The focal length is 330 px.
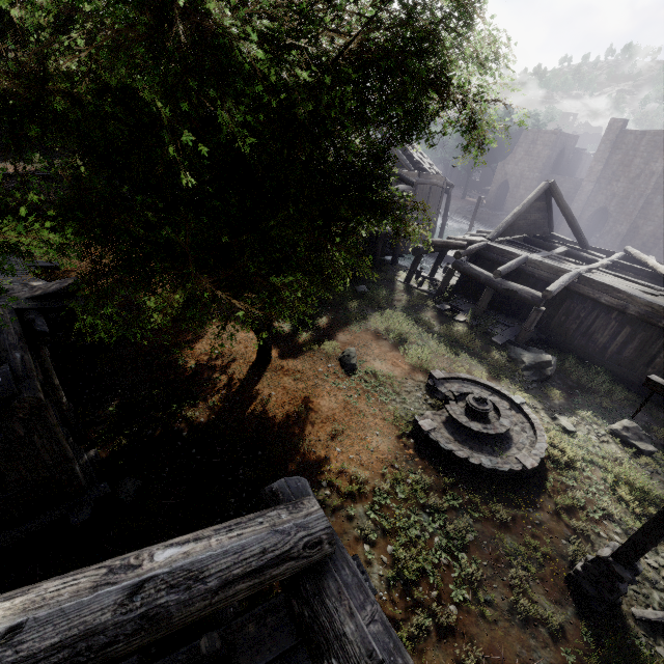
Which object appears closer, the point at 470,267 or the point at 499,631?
the point at 499,631

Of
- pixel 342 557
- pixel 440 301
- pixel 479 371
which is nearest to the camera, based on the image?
pixel 342 557

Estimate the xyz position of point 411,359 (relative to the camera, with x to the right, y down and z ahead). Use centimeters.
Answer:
(304, 105, 1273)

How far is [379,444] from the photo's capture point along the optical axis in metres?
9.41

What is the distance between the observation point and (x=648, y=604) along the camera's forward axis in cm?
701

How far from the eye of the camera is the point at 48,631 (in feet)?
4.58

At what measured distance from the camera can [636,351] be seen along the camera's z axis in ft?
44.9

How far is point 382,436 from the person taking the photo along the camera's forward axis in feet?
31.7

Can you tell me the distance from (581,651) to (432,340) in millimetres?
10189

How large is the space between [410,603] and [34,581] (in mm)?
6691

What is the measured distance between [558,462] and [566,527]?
2.21 meters

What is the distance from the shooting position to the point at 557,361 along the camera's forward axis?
14.3m

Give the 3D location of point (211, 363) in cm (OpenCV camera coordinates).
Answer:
(-401, 105, 1102)

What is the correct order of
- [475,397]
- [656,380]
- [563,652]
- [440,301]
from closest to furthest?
[656,380], [563,652], [475,397], [440,301]

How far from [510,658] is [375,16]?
10.3 meters

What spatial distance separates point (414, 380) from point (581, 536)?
6.05 meters

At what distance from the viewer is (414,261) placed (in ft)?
61.5

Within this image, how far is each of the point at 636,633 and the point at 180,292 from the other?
34.0 feet

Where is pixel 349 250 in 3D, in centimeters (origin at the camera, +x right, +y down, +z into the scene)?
(34, -161, 656)

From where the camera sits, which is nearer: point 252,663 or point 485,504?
point 252,663

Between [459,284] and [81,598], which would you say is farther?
[459,284]

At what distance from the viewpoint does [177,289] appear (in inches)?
162

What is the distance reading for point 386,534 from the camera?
24.1 ft
